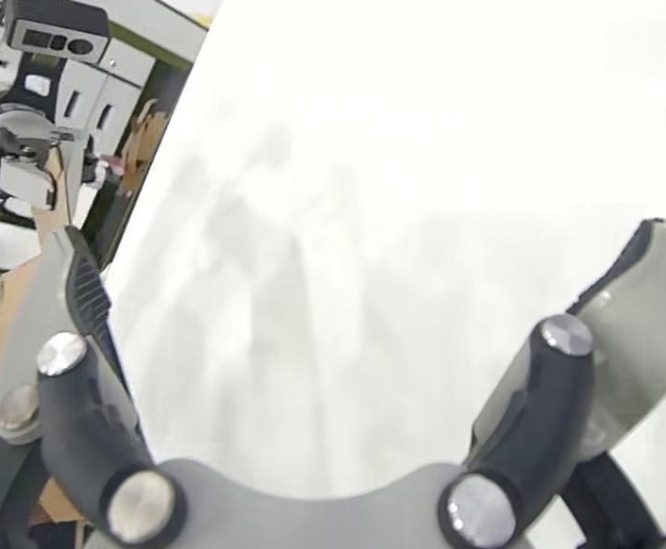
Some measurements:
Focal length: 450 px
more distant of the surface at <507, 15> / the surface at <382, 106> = the surface at <382, 106>
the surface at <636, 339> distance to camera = 7 cm
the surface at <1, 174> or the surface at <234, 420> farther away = the surface at <234, 420>
